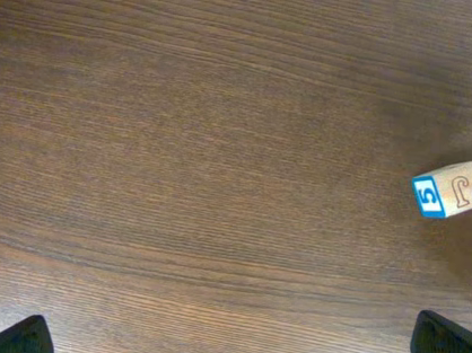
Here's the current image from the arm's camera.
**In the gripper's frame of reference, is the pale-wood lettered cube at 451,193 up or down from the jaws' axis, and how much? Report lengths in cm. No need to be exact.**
down by 3

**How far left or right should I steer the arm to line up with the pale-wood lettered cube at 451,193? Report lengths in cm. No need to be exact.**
right by 14

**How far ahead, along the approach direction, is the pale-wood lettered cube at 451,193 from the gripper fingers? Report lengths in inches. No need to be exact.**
6

